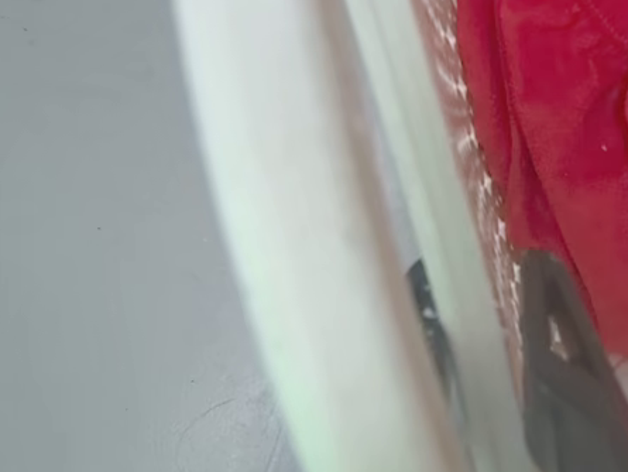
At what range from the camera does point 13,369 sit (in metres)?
0.36

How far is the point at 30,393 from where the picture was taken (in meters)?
0.36

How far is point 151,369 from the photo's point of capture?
0.34 meters

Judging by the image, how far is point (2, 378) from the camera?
365mm
